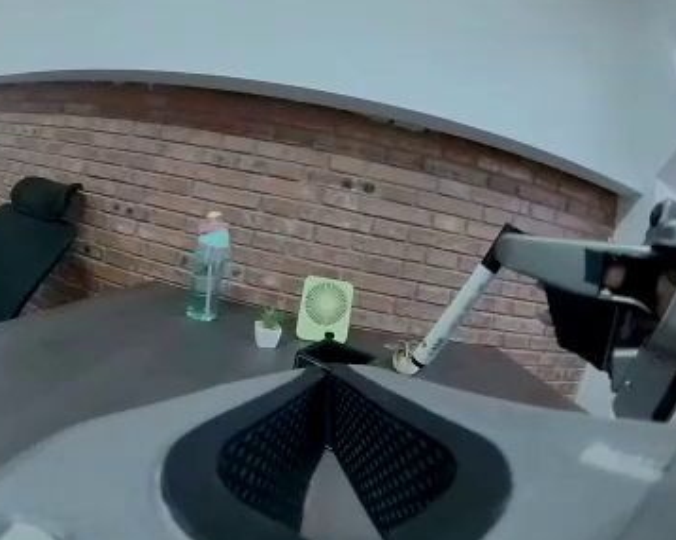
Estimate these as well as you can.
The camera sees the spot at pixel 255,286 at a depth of 92.0 cm.
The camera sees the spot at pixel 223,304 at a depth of 86.4 cm.
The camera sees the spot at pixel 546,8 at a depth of 66.9 cm.
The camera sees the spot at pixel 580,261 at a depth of 13.9 cm.
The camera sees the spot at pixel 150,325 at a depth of 58.2 cm.
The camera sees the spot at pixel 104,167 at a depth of 85.2 cm.
